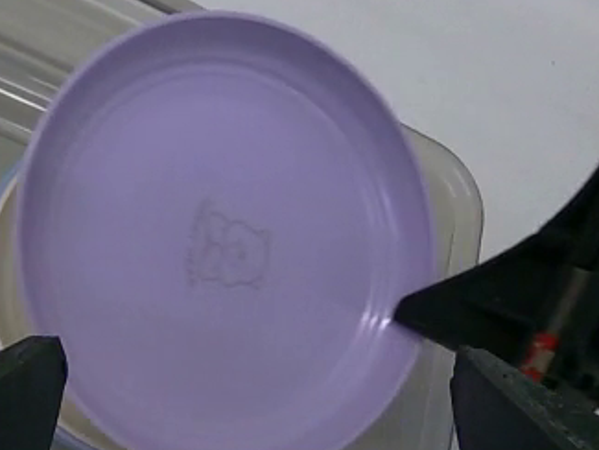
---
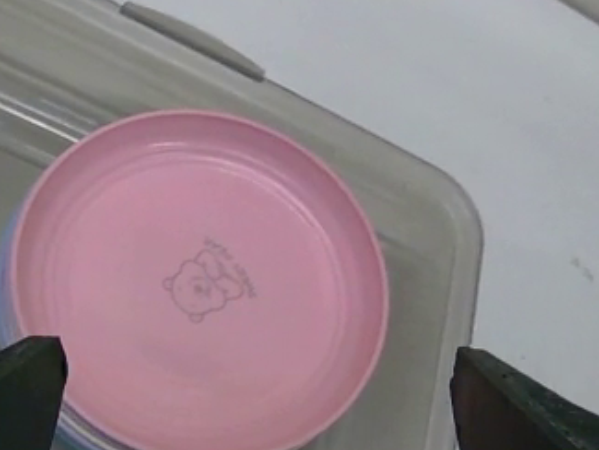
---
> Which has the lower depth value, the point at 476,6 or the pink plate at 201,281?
pink plate at 201,281
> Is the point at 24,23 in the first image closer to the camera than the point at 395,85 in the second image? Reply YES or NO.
YES
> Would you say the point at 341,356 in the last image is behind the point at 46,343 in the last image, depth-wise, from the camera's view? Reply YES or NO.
YES
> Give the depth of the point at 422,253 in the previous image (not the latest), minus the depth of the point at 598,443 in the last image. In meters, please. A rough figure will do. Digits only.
0.26
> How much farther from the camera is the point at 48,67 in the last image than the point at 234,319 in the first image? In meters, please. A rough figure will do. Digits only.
0.16
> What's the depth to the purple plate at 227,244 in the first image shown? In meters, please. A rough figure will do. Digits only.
0.32
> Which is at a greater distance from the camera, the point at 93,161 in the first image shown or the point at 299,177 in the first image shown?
point at 299,177 in the first image shown
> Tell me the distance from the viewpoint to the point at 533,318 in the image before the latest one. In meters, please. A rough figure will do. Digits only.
0.30
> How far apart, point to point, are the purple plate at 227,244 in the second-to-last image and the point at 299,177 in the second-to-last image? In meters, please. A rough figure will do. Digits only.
0.05
